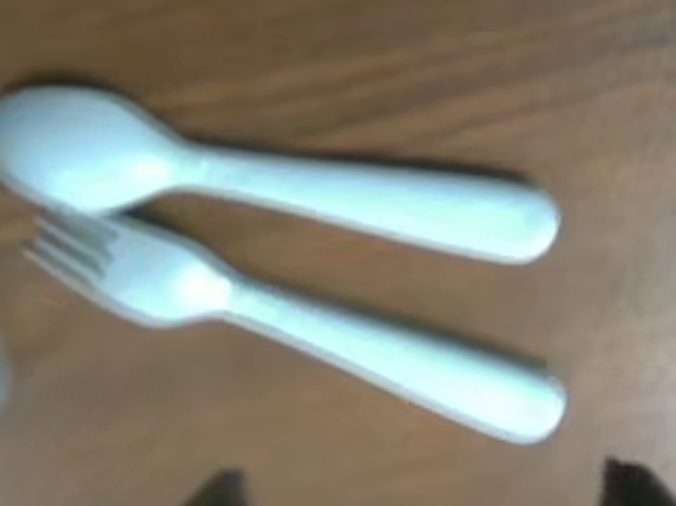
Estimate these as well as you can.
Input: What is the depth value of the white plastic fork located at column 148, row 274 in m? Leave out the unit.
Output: 0.265
